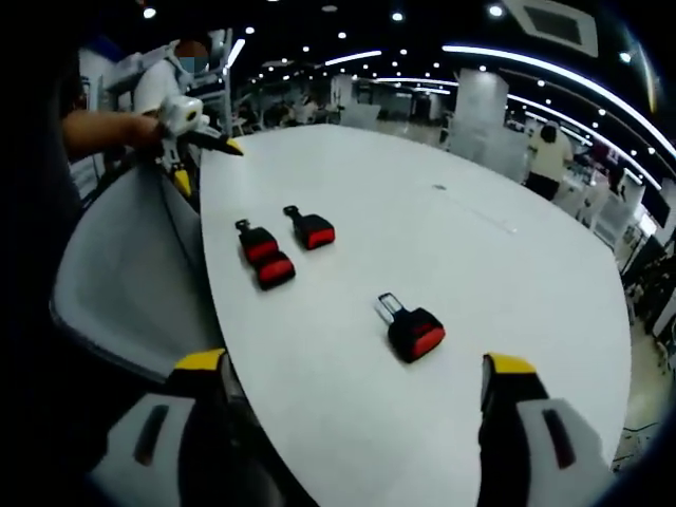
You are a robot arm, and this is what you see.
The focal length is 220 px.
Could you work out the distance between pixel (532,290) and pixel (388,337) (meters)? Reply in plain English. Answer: Estimated: 0.282 meters.
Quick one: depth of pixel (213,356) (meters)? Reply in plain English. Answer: 0.092 meters from the camera.
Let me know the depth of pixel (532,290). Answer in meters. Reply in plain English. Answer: It's about 0.282 meters away.
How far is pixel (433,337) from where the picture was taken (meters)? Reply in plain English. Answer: About 0.202 meters.
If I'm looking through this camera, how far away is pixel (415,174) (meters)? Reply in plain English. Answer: Close to 0.662 meters.
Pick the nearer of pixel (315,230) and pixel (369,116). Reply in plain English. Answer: I'd say pixel (315,230).
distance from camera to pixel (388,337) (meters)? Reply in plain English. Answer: That's 0.233 meters.
